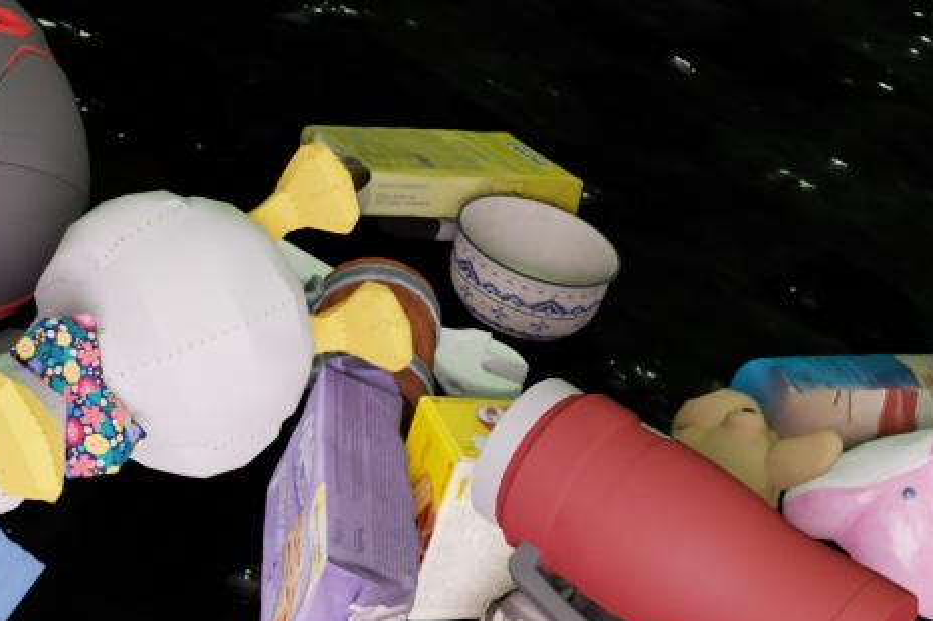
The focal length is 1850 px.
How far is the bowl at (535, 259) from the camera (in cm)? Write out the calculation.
Opposite edges: (450, 268), (619, 268)
Real span ≈ 11.5 cm
Apparent span = 619 - 450 = 169 px
Depth = focal length × real span / apparent span = 1850 × 11.5 / 169 = 125.9 cm
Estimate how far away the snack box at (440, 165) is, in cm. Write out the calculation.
Opposite edges: (301, 132), (579, 205)
Real span ≈ 20.8 cm
Apparent span = √((579 - 301)² + (205 - 132)²) = 287 px
Depth = focal length × real span / apparent span = 1850 × 20.8 / 287 = 134.1 cm
